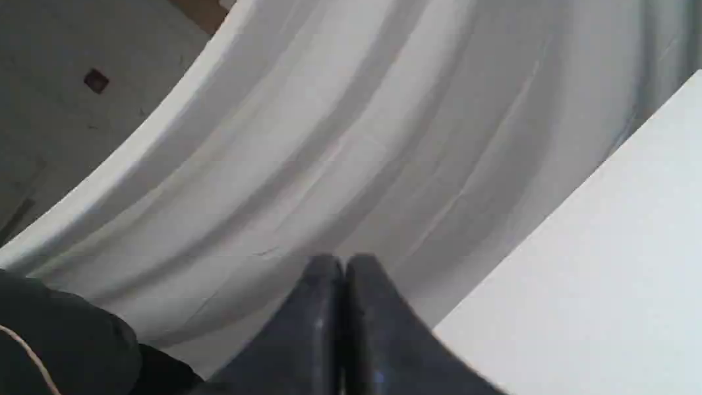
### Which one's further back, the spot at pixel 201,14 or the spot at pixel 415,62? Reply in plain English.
The spot at pixel 201,14 is farther.

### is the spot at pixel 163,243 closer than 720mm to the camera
No.

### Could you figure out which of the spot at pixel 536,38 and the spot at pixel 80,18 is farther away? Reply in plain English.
The spot at pixel 80,18 is the farther one.

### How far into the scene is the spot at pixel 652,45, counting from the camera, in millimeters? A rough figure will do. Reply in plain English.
I'd estimate 1180mm.

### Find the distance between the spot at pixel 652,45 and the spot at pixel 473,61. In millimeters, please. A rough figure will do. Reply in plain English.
roughly 367mm

